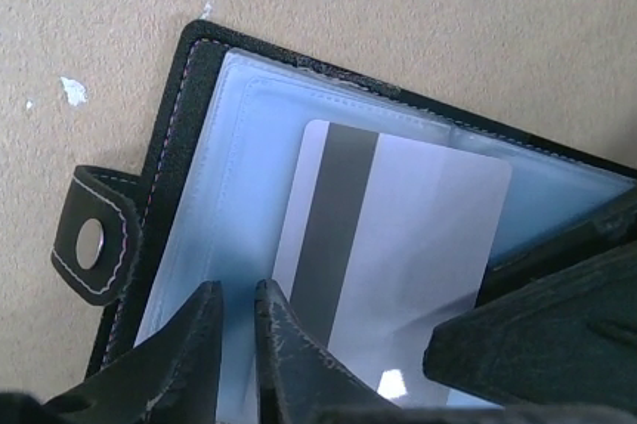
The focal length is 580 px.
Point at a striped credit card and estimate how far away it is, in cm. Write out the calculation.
Location: (392, 217)
Opposite edges: (280, 240), (478, 289)
Size in the image = √((478 − 280)² + (289 − 240)²) = 204 px
Physical size ≈ 5.7 cm
Distance from the camera = focal length × physical size ÷ size in the image = 580 × 5.7 ÷ 204 = 16.2 cm
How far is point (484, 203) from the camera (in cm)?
15.5
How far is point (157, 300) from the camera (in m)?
0.150
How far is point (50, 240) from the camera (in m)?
0.145
